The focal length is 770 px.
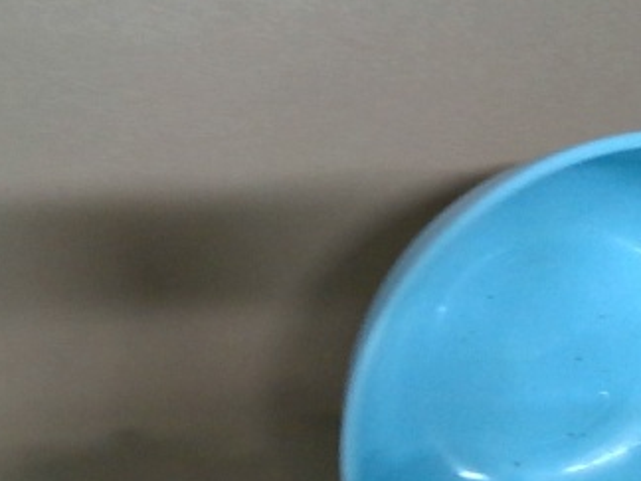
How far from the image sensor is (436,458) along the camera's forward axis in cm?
21.2

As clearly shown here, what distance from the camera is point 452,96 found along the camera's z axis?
205 millimetres

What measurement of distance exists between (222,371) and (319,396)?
0.094 ft

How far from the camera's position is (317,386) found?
0.217 meters

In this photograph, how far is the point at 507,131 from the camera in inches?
8.28

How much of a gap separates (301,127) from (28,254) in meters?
0.078

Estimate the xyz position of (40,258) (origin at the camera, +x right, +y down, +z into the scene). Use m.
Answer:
(-0.073, 0.005, 0.198)

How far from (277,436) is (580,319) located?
0.091 meters

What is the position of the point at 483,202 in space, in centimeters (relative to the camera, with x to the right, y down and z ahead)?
(3.4, -0.8, 16.2)

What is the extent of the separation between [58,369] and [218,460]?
0.052 meters

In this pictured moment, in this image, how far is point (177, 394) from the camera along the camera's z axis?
21.1 centimetres

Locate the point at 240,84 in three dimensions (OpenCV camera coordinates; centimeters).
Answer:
(-2.1, -4.0, 19.6)

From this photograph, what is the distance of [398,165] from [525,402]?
0.252 ft

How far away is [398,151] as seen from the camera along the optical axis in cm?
20.6

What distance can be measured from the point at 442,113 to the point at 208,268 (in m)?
0.075

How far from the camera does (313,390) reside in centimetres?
21.7

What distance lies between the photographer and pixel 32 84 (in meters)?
0.188

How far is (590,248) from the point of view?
0.690 feet
